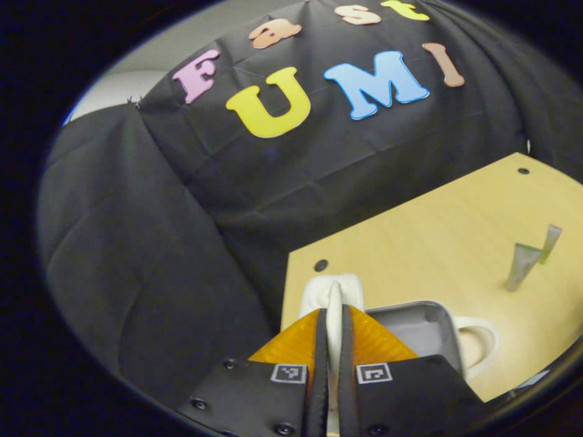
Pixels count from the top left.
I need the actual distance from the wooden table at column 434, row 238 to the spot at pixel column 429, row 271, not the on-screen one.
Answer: Roughly 0.136 meters.
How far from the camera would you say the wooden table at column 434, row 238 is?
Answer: It's roughly 0.494 meters from the lens.
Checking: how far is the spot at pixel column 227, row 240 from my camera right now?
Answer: Around 1.200 meters.
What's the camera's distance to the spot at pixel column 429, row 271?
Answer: Its depth is about 0.424 meters.
